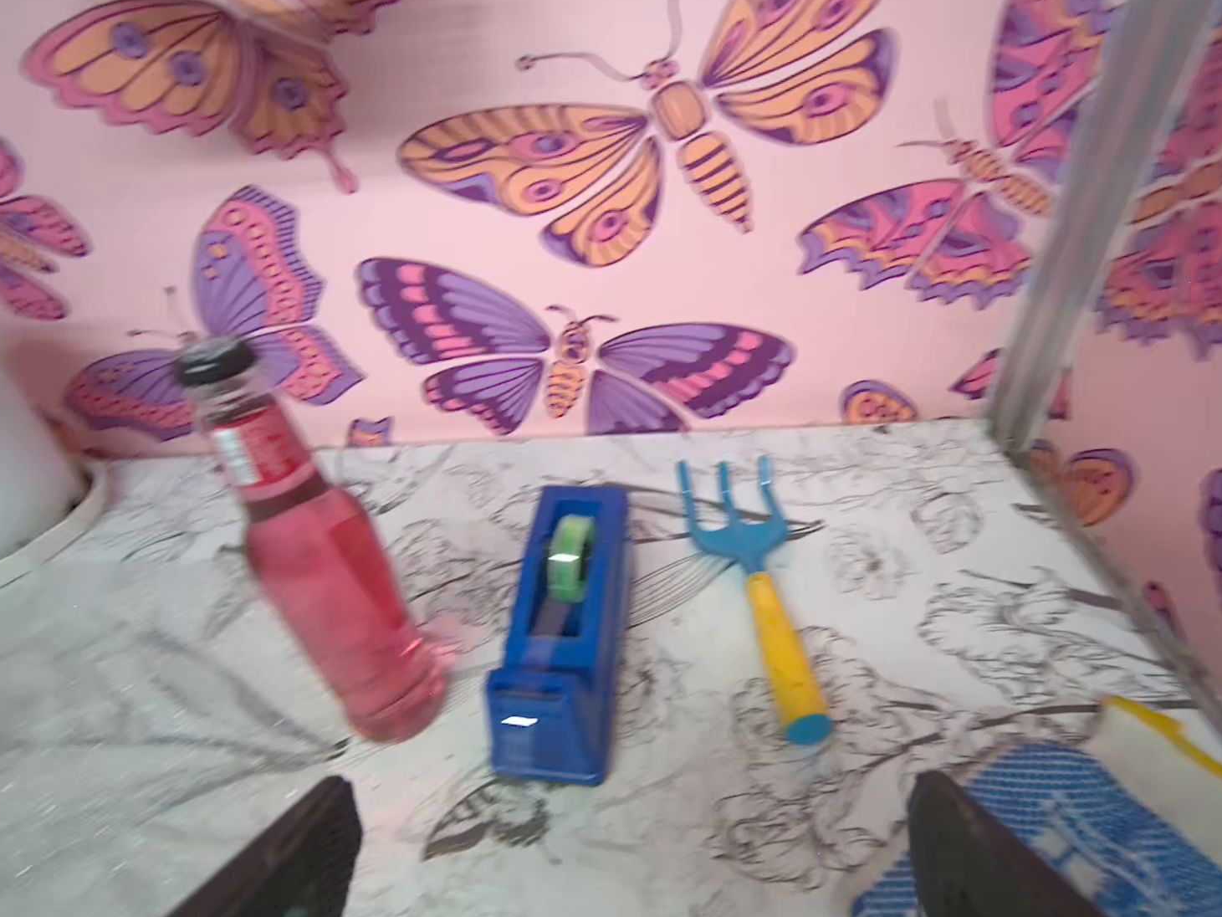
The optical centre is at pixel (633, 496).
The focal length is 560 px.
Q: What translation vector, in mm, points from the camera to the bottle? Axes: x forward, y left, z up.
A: (239, 133, -26)
